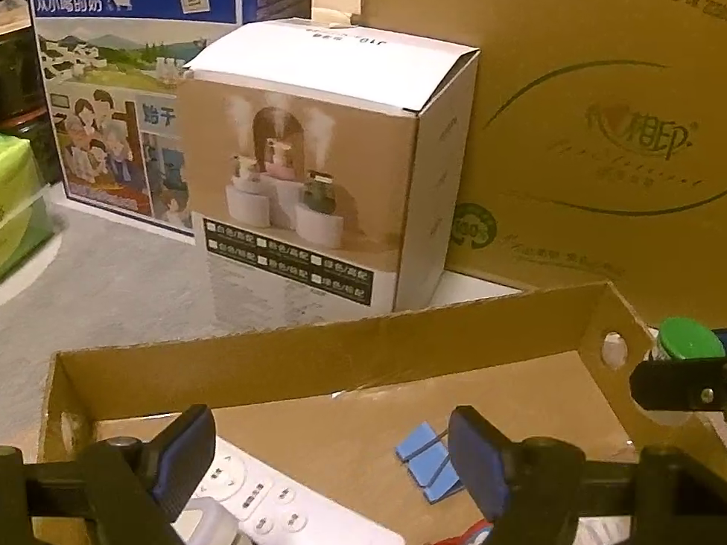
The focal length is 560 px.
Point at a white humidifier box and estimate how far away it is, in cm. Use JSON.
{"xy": [333, 164], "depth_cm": 26.2}
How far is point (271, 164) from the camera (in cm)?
27.7
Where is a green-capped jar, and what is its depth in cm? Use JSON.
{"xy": [685, 339], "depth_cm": 18.2}
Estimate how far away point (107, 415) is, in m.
0.30
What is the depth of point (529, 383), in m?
0.35
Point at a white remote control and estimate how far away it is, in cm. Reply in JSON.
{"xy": [287, 509], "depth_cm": 25.8}
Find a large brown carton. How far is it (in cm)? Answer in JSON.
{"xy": [647, 108], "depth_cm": 29.9}
